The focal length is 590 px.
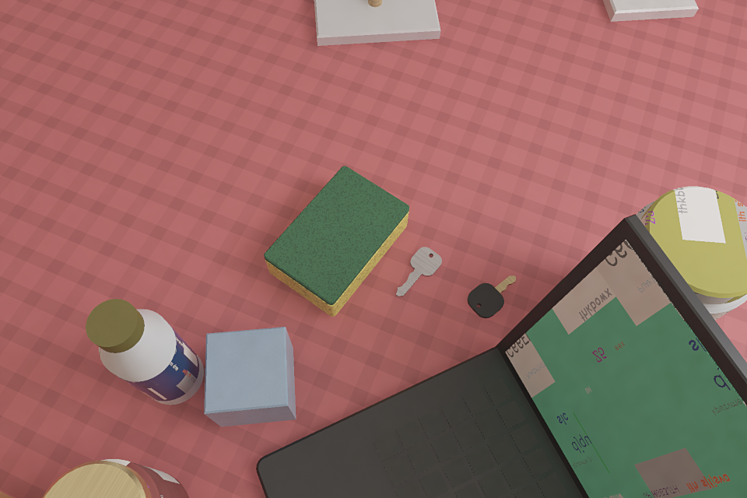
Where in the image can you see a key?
(421, 268)

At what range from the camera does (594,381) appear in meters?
0.37

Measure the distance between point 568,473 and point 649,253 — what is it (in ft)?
0.68

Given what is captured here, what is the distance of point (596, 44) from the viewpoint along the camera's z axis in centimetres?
63.0

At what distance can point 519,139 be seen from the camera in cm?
57.4

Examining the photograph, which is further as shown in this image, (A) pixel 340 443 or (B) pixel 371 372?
(B) pixel 371 372

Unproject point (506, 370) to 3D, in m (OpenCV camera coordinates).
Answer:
(0.104, 0.095, 0.463)

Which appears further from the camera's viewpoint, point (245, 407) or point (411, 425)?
point (411, 425)

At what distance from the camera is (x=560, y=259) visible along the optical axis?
519 millimetres

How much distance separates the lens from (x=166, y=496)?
373 mm

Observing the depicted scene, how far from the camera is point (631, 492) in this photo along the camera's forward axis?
0.37 m

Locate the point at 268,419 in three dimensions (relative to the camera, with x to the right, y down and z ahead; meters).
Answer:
(-0.078, 0.127, 0.441)

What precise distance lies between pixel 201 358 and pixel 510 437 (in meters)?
0.25

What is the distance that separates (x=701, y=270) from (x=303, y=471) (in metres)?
0.30

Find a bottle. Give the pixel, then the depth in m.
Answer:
(145,351), 0.369 m

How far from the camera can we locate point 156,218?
0.53 metres

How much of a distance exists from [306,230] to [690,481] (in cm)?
31.5

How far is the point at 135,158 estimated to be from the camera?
557 millimetres
